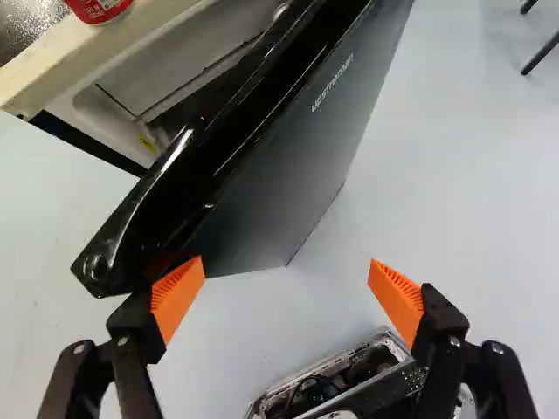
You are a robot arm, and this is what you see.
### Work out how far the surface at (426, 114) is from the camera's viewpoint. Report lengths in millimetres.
About 967 millimetres.

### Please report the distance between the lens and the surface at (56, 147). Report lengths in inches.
47.7 inches or so.

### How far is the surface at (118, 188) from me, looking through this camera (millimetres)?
About 1087 millimetres.

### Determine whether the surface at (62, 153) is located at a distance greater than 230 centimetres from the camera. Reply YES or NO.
NO.

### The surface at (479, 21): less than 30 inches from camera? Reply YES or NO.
NO.

